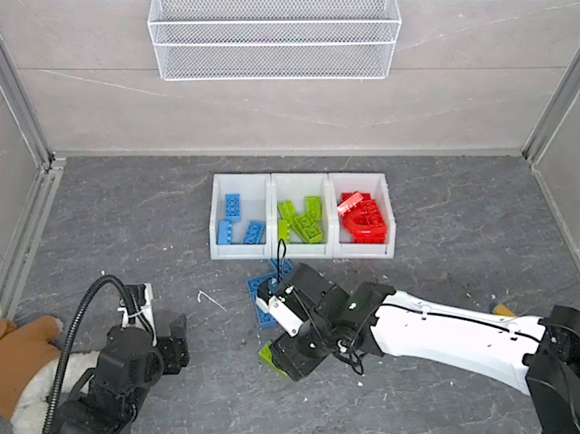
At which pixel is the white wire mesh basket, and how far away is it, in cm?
(352, 39), 90.0 cm
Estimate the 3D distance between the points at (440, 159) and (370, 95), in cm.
24.6
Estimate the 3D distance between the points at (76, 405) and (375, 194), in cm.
72.6
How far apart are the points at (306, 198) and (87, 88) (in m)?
0.537
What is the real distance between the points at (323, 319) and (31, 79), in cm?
83.7
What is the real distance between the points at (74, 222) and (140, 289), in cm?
46.0
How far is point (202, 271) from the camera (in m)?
1.029
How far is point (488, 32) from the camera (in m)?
1.029
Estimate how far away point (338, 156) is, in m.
1.240
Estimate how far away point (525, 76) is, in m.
1.106
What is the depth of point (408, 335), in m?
0.570
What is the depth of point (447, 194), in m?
1.158
